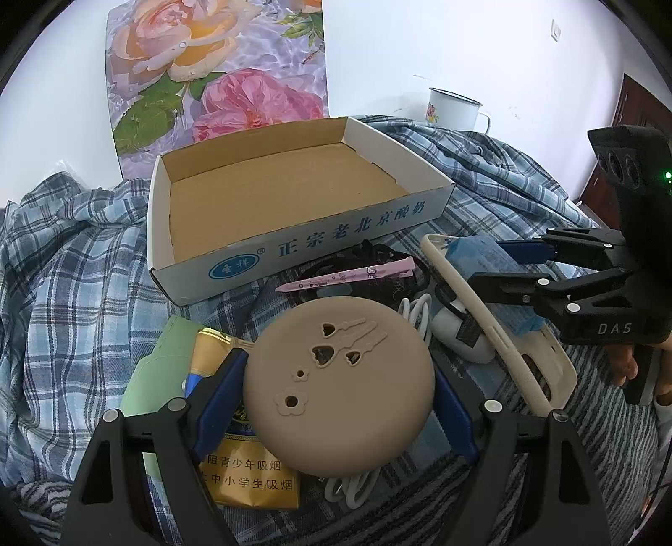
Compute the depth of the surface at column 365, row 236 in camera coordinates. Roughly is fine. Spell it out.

Seven inches

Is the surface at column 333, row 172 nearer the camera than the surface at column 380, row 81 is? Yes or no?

Yes

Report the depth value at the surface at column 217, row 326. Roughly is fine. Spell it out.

Five inches

